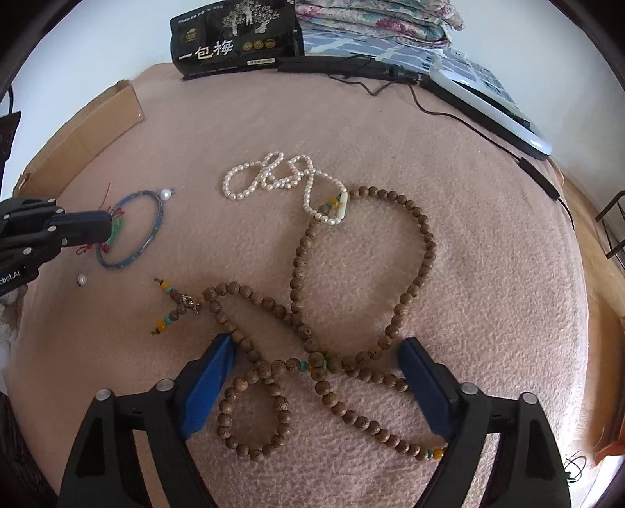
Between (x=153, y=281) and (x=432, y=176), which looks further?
(x=432, y=176)

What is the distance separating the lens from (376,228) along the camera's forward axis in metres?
0.139

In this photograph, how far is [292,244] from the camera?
133mm

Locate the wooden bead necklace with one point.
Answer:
[430, 247]

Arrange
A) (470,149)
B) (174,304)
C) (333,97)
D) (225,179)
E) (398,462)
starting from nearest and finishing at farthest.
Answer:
(398,462) → (174,304) → (225,179) → (470,149) → (333,97)

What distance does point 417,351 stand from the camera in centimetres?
9.3

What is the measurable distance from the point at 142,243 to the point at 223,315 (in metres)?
0.085

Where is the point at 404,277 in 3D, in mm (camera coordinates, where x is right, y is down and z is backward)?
(49, 4, -124)

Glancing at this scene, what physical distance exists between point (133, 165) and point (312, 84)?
236mm

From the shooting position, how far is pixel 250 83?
25.2 cm

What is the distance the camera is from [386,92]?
0.240 m

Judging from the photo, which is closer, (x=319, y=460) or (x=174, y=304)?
(x=319, y=460)

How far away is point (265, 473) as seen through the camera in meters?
0.082

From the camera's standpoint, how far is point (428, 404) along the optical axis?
0.074m

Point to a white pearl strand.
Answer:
(270, 176)

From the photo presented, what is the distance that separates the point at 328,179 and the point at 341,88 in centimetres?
18.8

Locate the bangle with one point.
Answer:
(155, 230)

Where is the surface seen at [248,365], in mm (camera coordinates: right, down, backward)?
(-31, 45, -105)

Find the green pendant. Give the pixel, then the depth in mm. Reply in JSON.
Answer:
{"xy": [116, 231], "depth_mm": 140}

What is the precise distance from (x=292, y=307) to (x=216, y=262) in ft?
0.175

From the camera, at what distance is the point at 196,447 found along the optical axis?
0.086m
